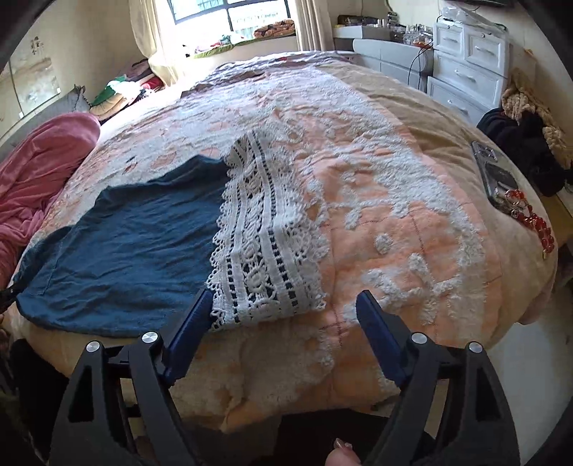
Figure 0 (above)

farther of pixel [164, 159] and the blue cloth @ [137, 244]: pixel [164, 159]
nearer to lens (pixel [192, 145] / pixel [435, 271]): pixel [435, 271]
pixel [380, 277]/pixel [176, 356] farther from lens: pixel [380, 277]
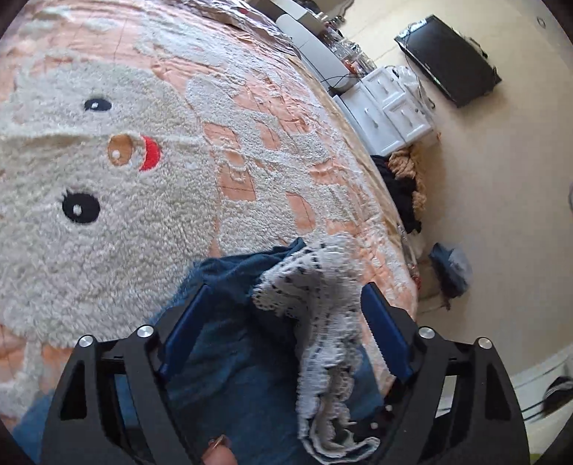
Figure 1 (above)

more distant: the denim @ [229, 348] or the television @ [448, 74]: television
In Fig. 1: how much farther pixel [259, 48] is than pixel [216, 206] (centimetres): 29
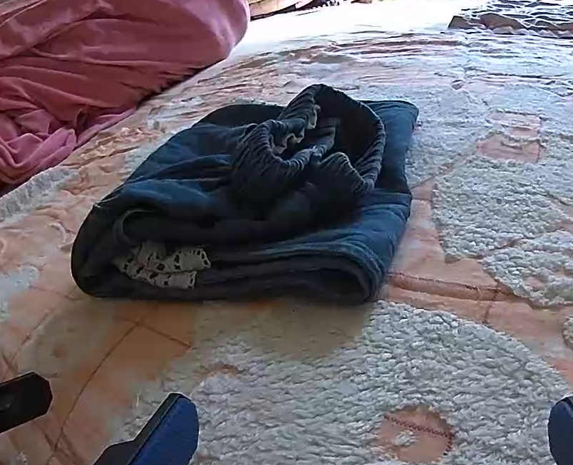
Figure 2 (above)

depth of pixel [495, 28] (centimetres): 73
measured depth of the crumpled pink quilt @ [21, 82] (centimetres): 68
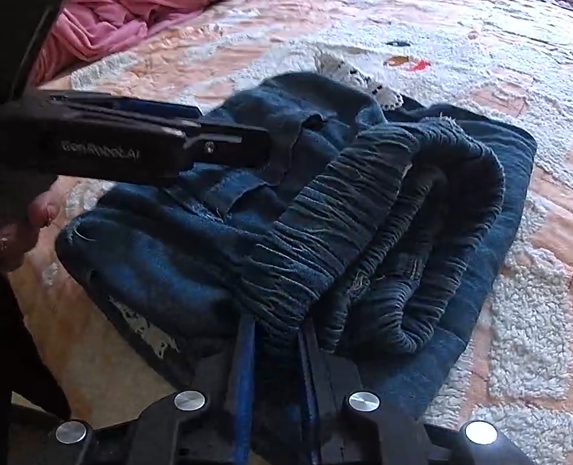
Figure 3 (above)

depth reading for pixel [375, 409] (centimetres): 7
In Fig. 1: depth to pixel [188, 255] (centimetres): 16
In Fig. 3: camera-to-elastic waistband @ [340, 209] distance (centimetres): 13
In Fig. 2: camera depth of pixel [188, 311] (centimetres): 21
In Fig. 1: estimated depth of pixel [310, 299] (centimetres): 14
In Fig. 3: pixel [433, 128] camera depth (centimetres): 14
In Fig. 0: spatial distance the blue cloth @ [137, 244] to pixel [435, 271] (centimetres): 27
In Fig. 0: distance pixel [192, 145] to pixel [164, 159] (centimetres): 6
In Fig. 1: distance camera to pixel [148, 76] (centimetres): 19
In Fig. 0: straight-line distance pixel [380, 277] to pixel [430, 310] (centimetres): 4
